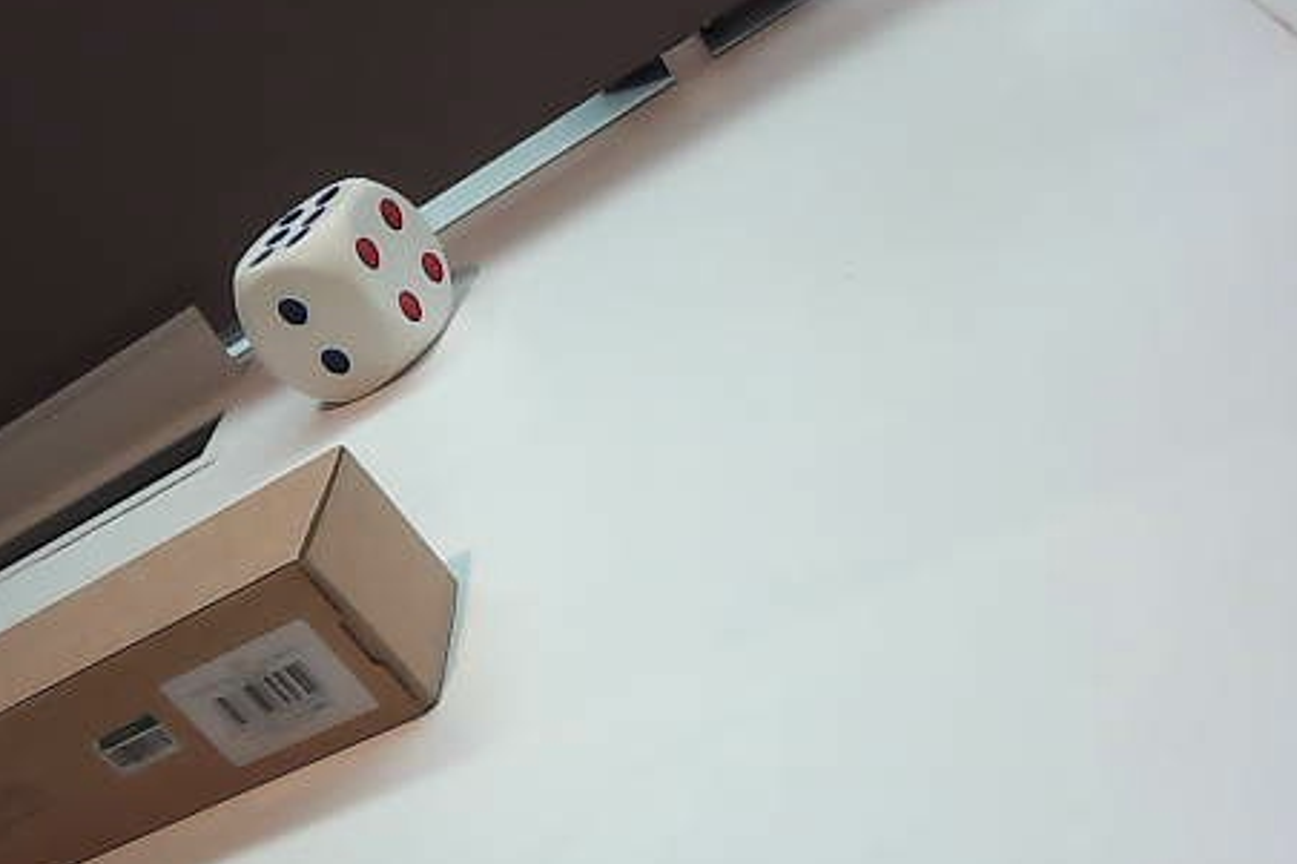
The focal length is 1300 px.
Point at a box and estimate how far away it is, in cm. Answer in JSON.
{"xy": [279, 635], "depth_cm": 39.5}
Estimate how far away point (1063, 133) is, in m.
0.435
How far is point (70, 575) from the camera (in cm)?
73.5
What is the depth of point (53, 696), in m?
0.424
